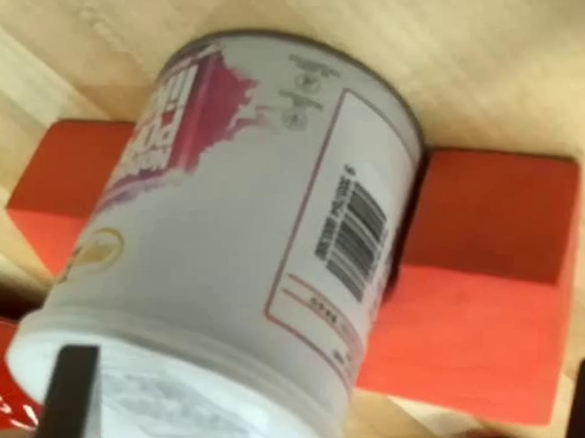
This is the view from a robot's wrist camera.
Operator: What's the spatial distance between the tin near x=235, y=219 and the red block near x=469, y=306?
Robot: roughly 6.7 cm
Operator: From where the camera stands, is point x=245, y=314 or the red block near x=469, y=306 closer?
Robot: The closer one is point x=245, y=314.
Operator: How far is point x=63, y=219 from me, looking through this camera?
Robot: I'd estimate 24.9 cm.
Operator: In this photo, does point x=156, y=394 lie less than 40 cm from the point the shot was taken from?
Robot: yep
